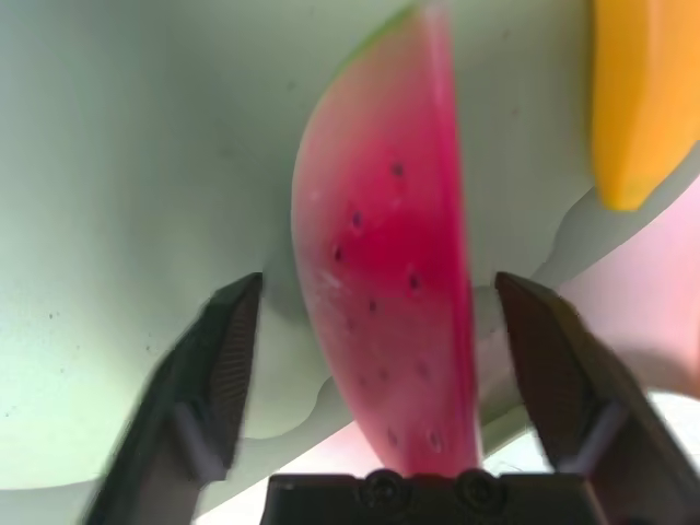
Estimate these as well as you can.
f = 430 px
<question>how far apart pixel (25, 441) and the red watermelon wedge near (383, 284)
(A) 23cm
(B) 13cm</question>
<answer>B</answer>
<question>Depth check: which is nearer the camera, the red watermelon wedge near (383, 284) or pixel (571, 138)?
(A) the red watermelon wedge near (383, 284)
(B) pixel (571, 138)</question>
<answer>A</answer>
<question>Compared with pixel (466, 103), is pixel (360, 160) closer to the camera?
(A) No
(B) Yes</question>
<answer>B</answer>
<question>What is the distance between the camera and pixel (47, 470)?
(A) 14cm
(B) 67cm
(C) 31cm</question>
<answer>A</answer>
